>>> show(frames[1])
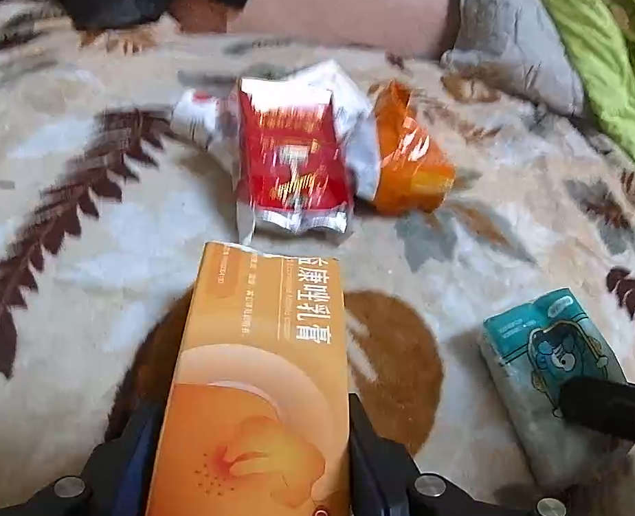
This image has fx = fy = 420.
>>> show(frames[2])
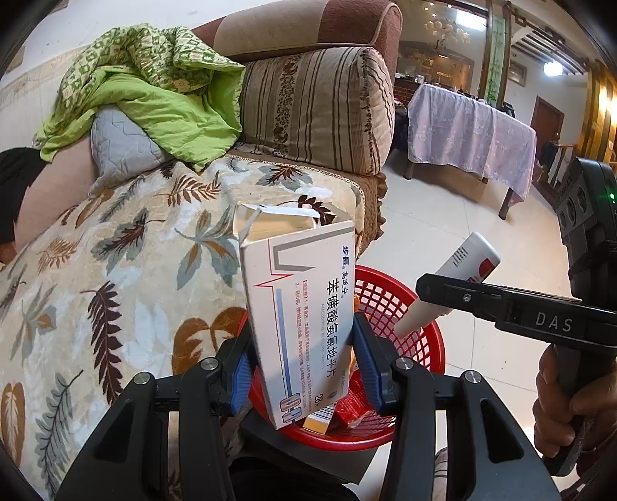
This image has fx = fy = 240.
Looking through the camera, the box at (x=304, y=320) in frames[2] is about 9cm away.
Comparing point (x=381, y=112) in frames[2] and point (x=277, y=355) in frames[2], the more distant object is point (x=381, y=112) in frames[2].
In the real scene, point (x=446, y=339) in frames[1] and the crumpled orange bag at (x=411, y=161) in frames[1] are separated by 10cm, point to point.
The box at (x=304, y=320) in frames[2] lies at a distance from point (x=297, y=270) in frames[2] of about 2cm.
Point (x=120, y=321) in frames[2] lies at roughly 21cm from the camera.
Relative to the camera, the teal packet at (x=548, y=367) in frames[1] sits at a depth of 15cm.
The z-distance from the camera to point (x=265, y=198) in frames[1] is 20cm.
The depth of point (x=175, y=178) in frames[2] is 48cm.
